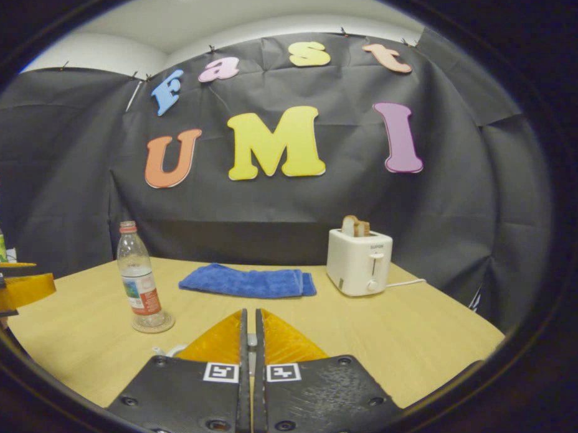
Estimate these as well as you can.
1. Of pixel column 243, row 102 and pixel column 226, row 288, which has the smaller depth?
Options: pixel column 226, row 288 | pixel column 243, row 102
pixel column 226, row 288
2. Depth estimate for pixel column 157, row 203, please.
Options: 3.27 m | 0.40 m | 1.62 m | 0.81 m
0.81 m
3. Which is farther away in this picture, pixel column 336, row 179 or pixel column 260, row 356?
Options: pixel column 260, row 356 | pixel column 336, row 179
pixel column 336, row 179
4. Please tell me the depth of pixel column 210, row 142 as seen from the camera.
Options: 0.80 m | 4.02 m | 1.37 m | 2.34 m
0.80 m
5. Find the distance between pixel column 217, row 219 and the camera.
Options: 0.77 m | 1.24 m | 1.99 m
0.77 m
6. Q: distance between pixel column 226, row 288 and pixel column 243, row 102?
Options: 0.39 m | 0.57 m | 0.84 m | 0.27 m
0.84 m
